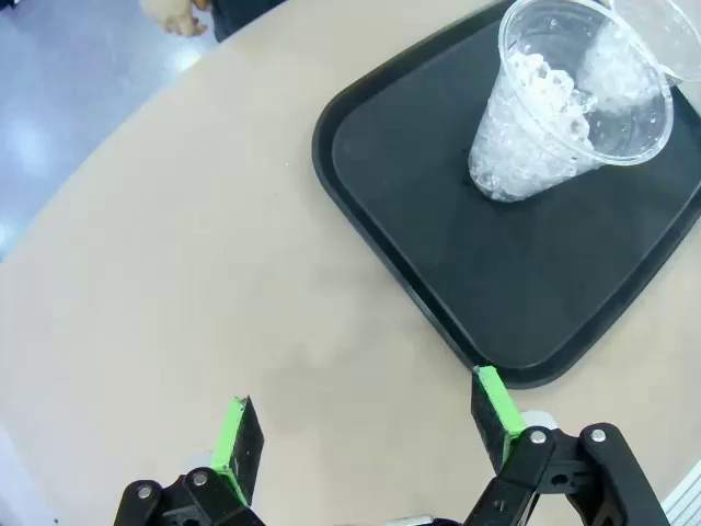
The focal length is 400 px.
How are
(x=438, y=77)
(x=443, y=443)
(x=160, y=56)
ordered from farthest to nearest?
(x=160, y=56) → (x=438, y=77) → (x=443, y=443)

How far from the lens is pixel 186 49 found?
1253mm

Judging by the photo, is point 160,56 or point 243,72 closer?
point 243,72

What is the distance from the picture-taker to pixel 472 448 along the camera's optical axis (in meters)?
0.266

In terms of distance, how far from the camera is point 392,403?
0.897 feet

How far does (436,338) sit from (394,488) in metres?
0.119

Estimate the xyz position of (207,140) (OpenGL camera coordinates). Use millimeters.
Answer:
(-121, 108, -306)

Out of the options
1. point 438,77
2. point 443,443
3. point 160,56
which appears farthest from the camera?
point 160,56

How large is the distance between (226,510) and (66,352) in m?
0.321

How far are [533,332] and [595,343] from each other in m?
0.057

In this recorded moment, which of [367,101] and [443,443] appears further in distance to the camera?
[367,101]

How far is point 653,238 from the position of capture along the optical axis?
10.56 inches

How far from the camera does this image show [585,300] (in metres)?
0.269

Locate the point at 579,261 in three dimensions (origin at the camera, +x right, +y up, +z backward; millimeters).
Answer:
(176, 7, -272)

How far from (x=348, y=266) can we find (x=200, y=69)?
0.230 m

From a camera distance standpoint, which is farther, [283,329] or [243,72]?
[243,72]

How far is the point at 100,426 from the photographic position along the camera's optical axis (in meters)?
0.290

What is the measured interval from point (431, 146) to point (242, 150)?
0.149 metres

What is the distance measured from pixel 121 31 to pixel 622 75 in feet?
6.218

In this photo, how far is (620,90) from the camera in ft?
0.519

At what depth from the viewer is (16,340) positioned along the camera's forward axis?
0.307 metres

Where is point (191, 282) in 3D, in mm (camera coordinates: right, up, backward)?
(-127, -9, -295)

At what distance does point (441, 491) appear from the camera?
0.866 feet
